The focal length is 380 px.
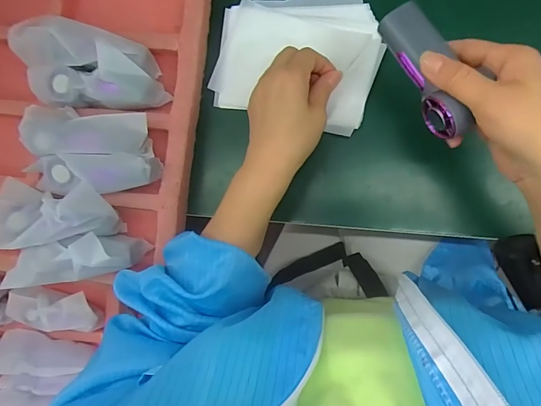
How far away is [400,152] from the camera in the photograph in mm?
403

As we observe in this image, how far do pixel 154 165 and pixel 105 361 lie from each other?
18.4cm

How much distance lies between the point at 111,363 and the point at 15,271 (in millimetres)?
167

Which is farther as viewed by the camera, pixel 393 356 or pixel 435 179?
pixel 435 179

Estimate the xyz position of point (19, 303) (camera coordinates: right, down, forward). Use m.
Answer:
(-0.369, 0.147, 0.566)

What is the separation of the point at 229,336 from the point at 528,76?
256 millimetres

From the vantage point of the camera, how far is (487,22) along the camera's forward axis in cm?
36.9

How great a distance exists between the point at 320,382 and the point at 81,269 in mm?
264

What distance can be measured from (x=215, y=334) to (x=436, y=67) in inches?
9.38

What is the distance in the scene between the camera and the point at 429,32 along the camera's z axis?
0.274 meters

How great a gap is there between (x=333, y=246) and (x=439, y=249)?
5.94 inches

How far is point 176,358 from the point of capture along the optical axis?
246mm

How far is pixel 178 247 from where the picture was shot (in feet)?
1.097

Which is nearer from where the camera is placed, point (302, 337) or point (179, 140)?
point (302, 337)

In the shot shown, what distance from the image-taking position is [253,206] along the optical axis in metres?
0.329

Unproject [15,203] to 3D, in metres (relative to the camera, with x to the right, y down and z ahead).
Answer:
(-0.248, 0.000, 0.375)

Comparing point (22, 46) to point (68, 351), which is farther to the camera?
point (68, 351)

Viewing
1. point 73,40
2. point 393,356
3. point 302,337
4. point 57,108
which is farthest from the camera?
point 57,108

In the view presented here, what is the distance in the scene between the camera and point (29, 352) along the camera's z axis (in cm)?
56.2

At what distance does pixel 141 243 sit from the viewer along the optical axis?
40.3 centimetres

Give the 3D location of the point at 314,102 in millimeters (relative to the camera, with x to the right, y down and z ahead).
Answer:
(40, -91, 340)

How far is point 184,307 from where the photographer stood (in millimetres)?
326

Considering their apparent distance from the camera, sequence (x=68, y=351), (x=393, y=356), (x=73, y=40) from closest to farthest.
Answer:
(x=393, y=356), (x=73, y=40), (x=68, y=351)
